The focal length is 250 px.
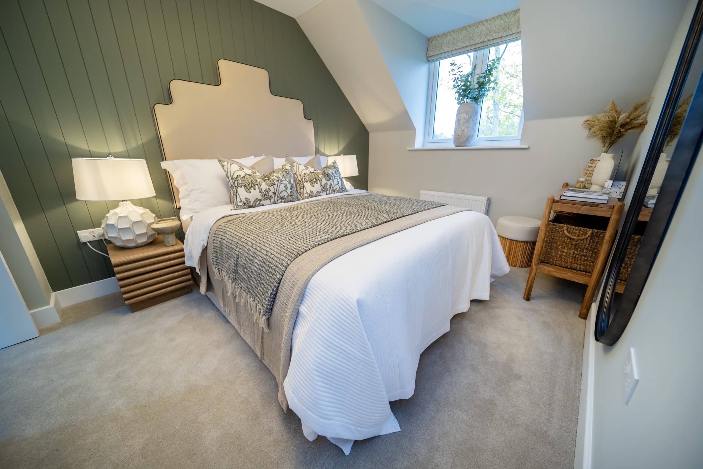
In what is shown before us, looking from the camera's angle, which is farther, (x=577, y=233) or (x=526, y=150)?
(x=526, y=150)

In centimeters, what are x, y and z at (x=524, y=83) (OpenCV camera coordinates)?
(158, -138, 231)

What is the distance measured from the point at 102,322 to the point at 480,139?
3.91 meters

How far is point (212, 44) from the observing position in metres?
2.25

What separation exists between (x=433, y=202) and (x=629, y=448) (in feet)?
5.27

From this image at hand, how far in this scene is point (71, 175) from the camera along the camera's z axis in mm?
1794

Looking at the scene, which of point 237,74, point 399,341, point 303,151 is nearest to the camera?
point 399,341

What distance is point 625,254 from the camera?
1151 millimetres

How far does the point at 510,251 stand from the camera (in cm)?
245

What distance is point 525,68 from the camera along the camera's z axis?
224cm

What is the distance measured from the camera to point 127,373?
1313mm

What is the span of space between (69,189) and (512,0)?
12.7ft

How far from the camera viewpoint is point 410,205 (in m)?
1.91

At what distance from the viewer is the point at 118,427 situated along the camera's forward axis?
41.7 inches

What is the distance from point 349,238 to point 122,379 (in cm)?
136

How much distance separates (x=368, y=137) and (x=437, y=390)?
3465mm

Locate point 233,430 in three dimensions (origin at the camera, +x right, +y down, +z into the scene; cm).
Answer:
(-49, 82, 105)

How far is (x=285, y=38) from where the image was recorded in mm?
2701

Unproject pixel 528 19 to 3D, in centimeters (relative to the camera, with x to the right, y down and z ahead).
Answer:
(135, -165, 194)

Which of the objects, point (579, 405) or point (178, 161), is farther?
point (178, 161)

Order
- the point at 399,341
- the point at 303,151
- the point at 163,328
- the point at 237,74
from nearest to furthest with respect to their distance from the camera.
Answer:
the point at 399,341
the point at 163,328
the point at 237,74
the point at 303,151

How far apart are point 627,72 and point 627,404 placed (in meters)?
2.50

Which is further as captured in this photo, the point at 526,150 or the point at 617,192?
the point at 526,150
